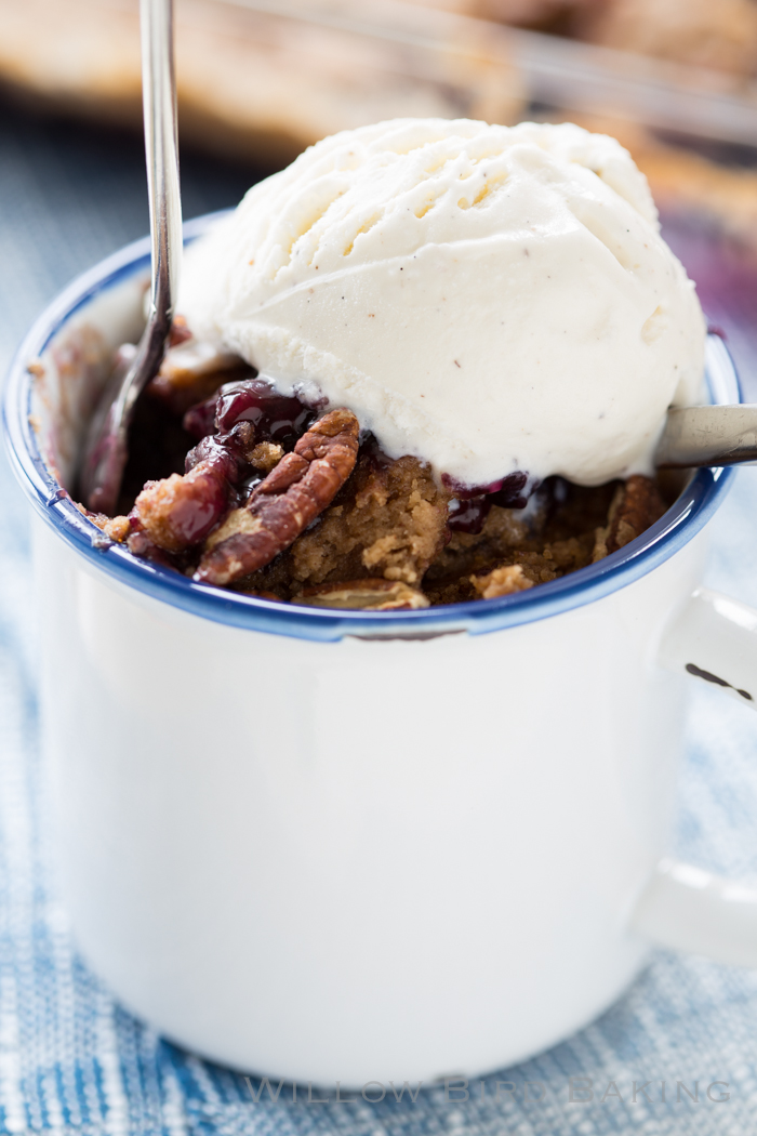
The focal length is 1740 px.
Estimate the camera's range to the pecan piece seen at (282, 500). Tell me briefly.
197 mm or so.
